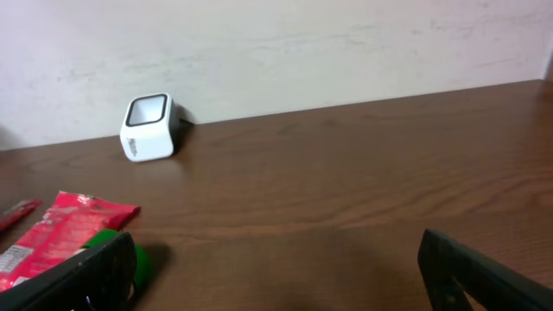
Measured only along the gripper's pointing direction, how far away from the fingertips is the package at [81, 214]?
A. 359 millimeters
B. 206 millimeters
B
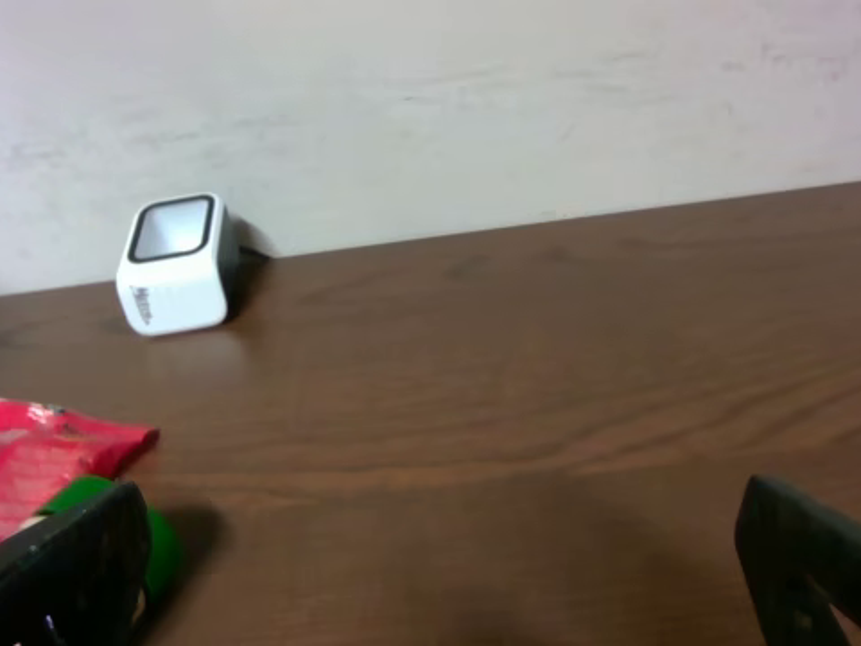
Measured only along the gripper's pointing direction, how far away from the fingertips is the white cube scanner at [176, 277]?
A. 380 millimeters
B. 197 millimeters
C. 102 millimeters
A
